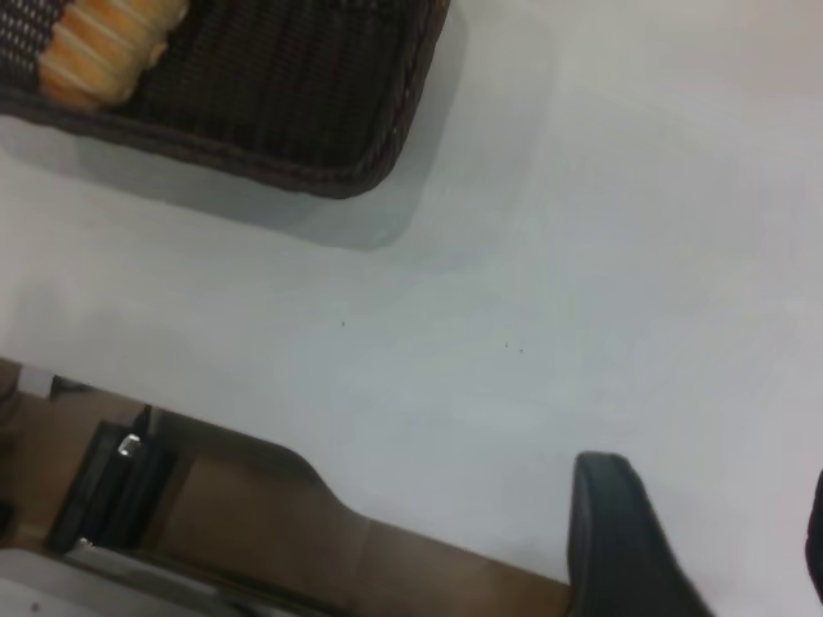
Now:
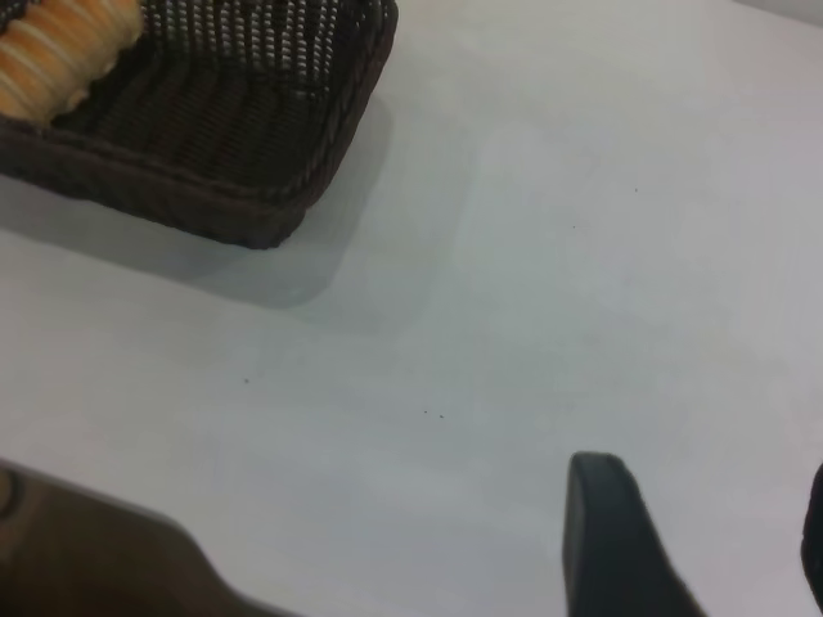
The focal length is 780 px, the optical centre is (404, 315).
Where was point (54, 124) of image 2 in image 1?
[140, 82]
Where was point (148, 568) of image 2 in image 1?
[279, 488]
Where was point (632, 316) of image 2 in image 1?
[715, 234]
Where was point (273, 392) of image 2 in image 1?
[367, 335]
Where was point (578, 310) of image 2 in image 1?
[659, 231]
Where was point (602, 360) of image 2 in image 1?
[682, 283]
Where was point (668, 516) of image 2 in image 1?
[738, 436]
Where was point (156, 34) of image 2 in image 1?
out of view
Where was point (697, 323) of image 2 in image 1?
[785, 235]
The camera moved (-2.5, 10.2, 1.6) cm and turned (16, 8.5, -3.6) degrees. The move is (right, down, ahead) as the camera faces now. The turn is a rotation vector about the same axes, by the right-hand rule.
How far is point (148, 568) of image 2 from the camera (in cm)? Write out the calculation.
Match in image 1: (279, 488)
Lens distortion: small
Without the rotation = (279, 488) rotated by (-16, -8.5, 3.6) degrees = (114, 738)
Shift in y = 738 − 568 = 170 px
Pixels from centre = 738 − 315 = 423 px
Depth = (focal length × move down − pixels from centre × move ahead) / shift = (780 × 10.2 − 423 × 1.6) / 170 = (7956 − 676.8) / 170 = 7279.2 / 170 = 42.8 cm
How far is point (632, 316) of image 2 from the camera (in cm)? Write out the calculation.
Match in image 1: (715, 234)
Lens distortion: small
Without the rotation = (715, 234) rotated by (-16, -8.5, 3.6) degrees = (588, 468)
Shift in y = 468 − 316 = 152 px
Pixels from centre = 468 − 315 = 153 px
Depth = (focal length × move down − pixels from centre × move ahead) / shift = (780 × 10.2 − 153 × 1.6) / 152 = (7956 − 244.8) / 152 = 7711.2 / 152 = 50.7 cm
